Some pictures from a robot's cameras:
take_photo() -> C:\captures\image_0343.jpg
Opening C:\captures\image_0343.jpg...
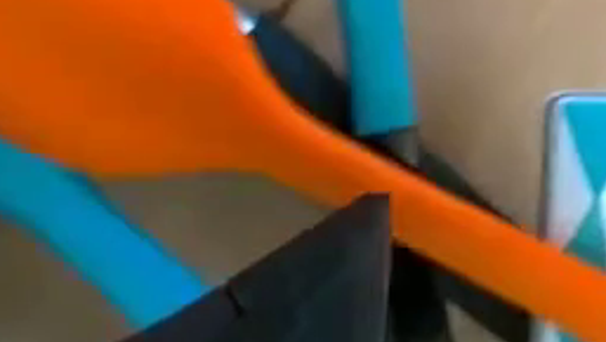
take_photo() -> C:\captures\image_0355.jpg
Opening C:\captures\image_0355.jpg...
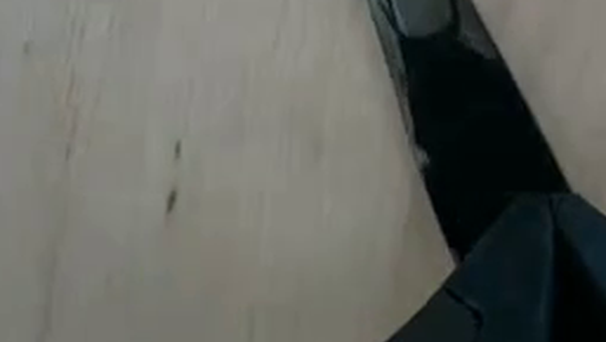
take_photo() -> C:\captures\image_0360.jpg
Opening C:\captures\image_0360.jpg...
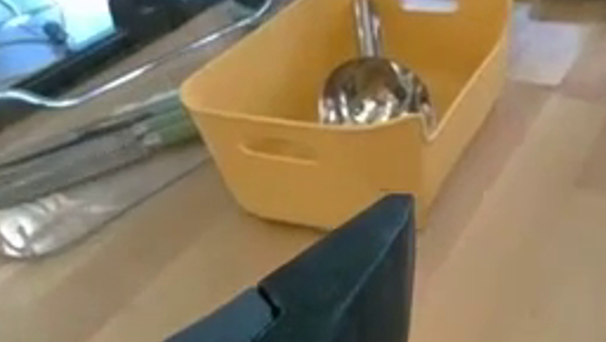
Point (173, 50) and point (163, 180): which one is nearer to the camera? Point (163, 180), by the look of it.
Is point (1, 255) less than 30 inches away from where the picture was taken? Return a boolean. true
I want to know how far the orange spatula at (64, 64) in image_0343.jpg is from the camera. It's roughly 5 inches from the lens.
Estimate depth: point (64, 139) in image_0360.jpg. The depth is 23 inches.
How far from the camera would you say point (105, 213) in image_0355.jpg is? Looks like 4 inches.
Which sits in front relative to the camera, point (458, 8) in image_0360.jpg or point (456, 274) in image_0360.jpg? Point (456, 274) in image_0360.jpg, I think.
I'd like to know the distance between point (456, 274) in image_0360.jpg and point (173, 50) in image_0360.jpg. 16 inches or so.
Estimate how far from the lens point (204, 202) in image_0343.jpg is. Looks like 6 inches.
